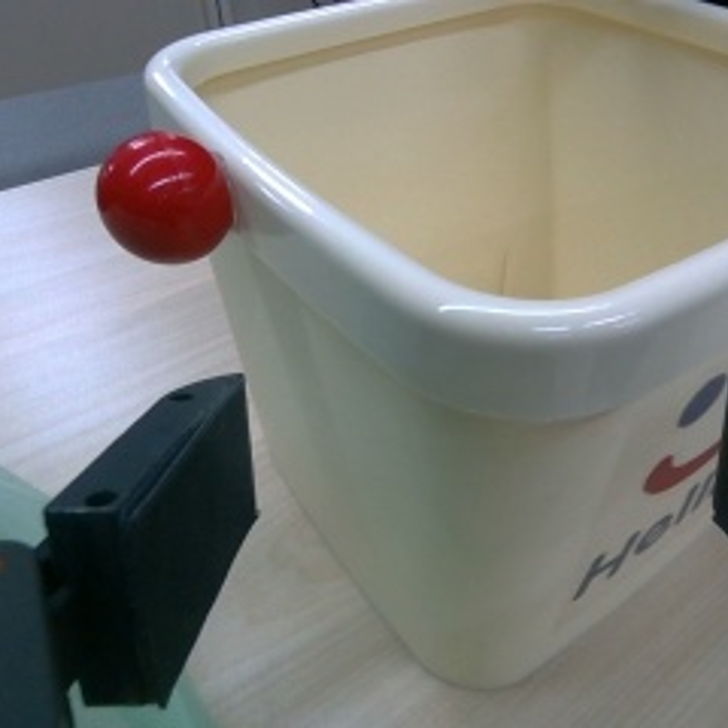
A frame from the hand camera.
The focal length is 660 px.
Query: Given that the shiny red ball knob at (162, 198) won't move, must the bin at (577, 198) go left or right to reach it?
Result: left
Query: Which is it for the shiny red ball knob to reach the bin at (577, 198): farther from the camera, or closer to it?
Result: farther
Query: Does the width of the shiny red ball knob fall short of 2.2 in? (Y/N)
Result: Y
